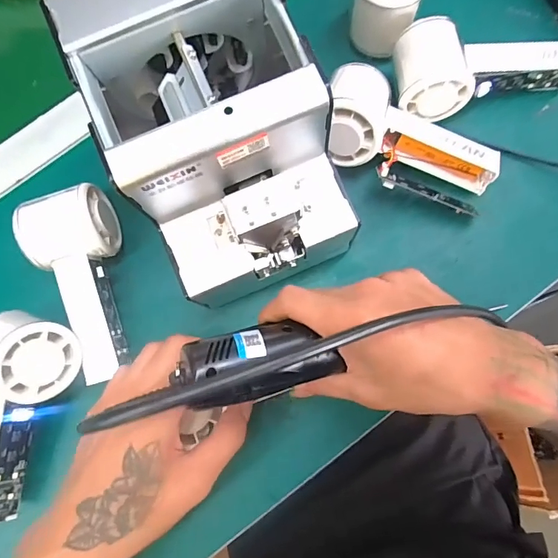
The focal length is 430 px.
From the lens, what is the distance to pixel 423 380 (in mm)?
226

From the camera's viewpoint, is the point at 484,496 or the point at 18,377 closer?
the point at 18,377

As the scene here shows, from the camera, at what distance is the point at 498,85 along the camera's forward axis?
13.82 inches

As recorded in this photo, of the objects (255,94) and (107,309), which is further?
(107,309)

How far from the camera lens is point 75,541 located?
22.4cm

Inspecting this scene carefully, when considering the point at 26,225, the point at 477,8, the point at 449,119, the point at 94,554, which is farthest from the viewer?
the point at 477,8

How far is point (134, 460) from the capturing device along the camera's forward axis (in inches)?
9.15

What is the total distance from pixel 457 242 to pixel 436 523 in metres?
0.282

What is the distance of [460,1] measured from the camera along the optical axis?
40.3 centimetres

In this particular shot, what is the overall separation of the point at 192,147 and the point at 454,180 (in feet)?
0.727

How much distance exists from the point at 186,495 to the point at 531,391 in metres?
0.198

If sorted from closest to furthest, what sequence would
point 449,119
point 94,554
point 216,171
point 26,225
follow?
point 94,554 < point 216,171 < point 26,225 < point 449,119

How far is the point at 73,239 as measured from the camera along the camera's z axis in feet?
1.147

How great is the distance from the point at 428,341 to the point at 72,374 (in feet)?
0.837

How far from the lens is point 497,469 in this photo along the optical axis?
0.509m

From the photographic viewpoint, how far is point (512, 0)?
0.392m

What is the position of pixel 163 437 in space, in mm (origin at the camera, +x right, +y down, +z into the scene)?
(-64, 88, 240)

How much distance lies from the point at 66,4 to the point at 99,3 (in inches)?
0.72

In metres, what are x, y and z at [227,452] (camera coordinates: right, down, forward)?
(-0.031, 0.107, 0.264)

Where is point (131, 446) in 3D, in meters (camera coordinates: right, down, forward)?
(-0.079, 0.091, 0.233)

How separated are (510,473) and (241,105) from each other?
1.761 ft

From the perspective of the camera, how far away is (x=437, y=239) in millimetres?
354
